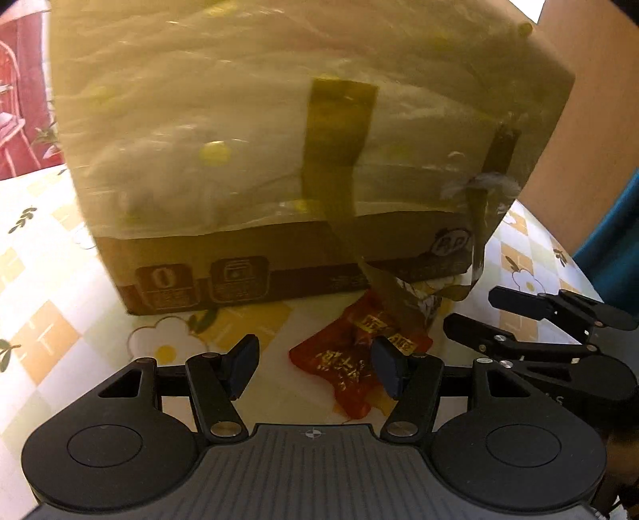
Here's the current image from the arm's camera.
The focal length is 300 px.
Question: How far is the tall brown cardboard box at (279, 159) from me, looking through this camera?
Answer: The camera is 11.2 centimetres from the tall brown cardboard box at (279, 159).

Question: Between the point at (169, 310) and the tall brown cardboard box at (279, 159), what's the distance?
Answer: Best guess: 12.4 centimetres.

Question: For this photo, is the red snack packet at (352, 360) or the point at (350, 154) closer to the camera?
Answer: The point at (350, 154) is closer to the camera.

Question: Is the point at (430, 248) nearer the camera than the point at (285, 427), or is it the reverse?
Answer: Going with the point at (285, 427).

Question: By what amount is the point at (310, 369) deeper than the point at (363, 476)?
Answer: Around 13.6 centimetres, I think.

